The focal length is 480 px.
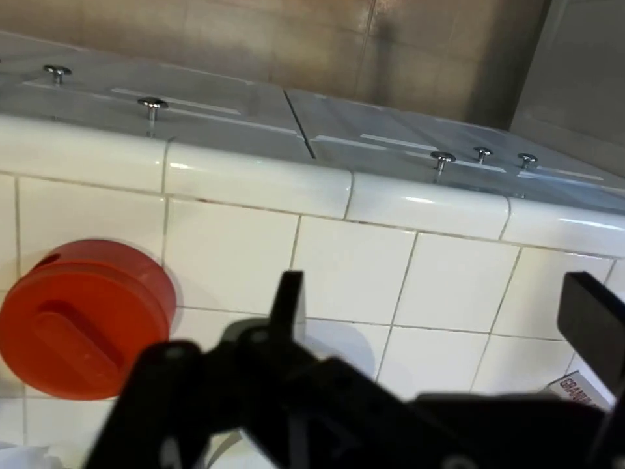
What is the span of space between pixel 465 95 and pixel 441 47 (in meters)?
0.152

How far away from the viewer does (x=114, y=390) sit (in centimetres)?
38.7

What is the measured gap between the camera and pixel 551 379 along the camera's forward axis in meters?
0.524

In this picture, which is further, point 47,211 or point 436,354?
point 436,354

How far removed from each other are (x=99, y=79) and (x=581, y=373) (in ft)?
2.254

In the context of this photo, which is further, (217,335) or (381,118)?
(381,118)

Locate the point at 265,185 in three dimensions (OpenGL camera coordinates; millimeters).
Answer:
(-39, 41, -406)

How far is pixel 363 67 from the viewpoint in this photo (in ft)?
4.222

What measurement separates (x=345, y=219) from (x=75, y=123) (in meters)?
0.233

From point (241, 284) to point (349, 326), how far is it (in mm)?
115

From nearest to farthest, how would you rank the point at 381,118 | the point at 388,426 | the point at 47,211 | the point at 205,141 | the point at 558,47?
the point at 388,426, the point at 47,211, the point at 205,141, the point at 381,118, the point at 558,47

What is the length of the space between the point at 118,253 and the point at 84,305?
0.166ft

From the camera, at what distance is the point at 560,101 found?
42.69 inches

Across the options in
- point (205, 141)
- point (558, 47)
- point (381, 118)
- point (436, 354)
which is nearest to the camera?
point (205, 141)

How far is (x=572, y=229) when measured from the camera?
453mm

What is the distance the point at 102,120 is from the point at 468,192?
0.338 metres

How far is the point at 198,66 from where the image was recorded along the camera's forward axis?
1247 millimetres

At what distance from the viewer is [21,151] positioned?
1.235ft

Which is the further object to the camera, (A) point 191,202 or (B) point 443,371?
(B) point 443,371

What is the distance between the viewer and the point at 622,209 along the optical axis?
1.667 feet

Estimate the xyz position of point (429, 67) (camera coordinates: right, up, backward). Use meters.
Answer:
(0.324, 0.463, -1.304)

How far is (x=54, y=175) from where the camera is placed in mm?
386

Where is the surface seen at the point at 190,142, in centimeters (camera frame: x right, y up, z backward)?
(-10.2, 7.7, -41.1)
